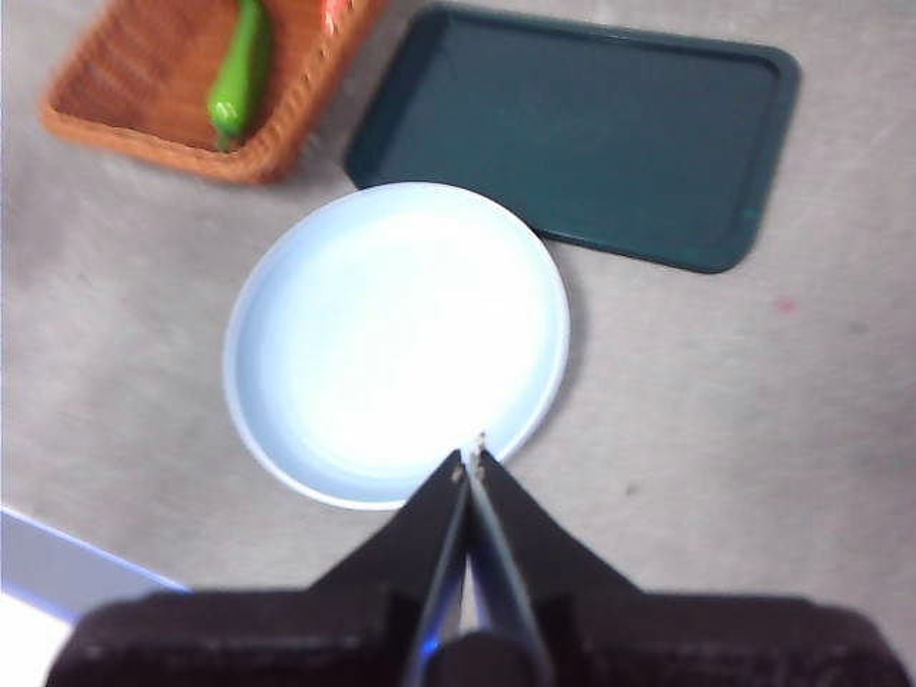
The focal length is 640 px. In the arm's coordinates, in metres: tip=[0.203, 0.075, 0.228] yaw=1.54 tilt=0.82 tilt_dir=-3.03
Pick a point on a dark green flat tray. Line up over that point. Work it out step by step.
Dark green flat tray: pixel (601, 128)
Going straight down, the gripper lands at: (525, 573)
Error right in the image ~ 0.057 m
Error up in the image ~ 0.266 m
Image right, in the arm's axes = (cos(yaw), sin(yaw)) = (cos(1.54), sin(1.54)) = (0.031, 1.000)
Image up, in the arm's axes = (-sin(yaw), cos(yaw)) = (-1.000, 0.031)
Move = error right * image right + error up * image up = 0.057 * (0.031, 1.000) + 0.266 * (-1.000, 0.031) = (-0.264, 0.065) m
Goal = tip + move = (0.203, 0.075) + (-0.264, 0.065) = (-0.061, 0.140) m
Distance to move = sqrt((-0.264)**2 + 0.065**2) = 0.272 m
Lined up before the move (within 0.02 m)? 0.272 >= 0.02, so no
